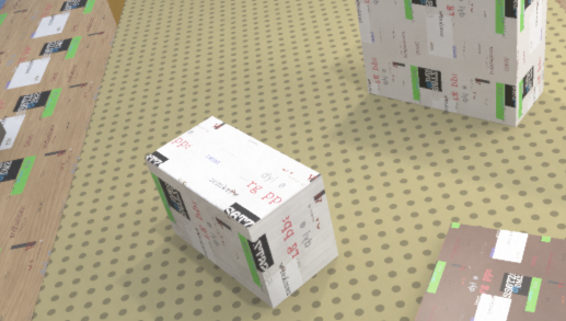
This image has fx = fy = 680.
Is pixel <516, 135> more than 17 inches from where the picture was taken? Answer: yes
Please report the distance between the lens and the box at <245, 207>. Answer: 17.3 inches
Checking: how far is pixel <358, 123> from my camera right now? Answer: 24.6 inches
